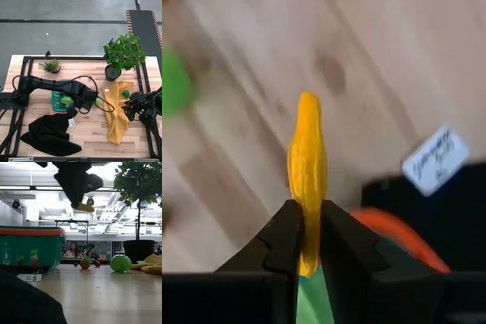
[request] The spot at pixel [460, 257] — depth? Measure in centimeters.
[reply] 26.4 cm
[request] Tell me the distance between the spot at pixel [301, 143] and the spot at pixel [442, 145]. Measure in centimeters.
[reply] 17.8 cm
[request] What's the z-distance of the spot at pixel [462, 130] from the camera? Measure in centimeters.
[reply] 25.2 cm
[request] which of the spot at pixel [239, 29] and the spot at pixel [269, 208] does the camera see from farther away
[reply] the spot at pixel [269, 208]
[request] depth check: the spot at pixel [301, 143] beyond the spot at pixel [254, 175]? (Y/N)
[reply] N
[request] What's the depth to the spot at pixel [442, 145]? Measure in centimeters.
[reply] 25.0 cm
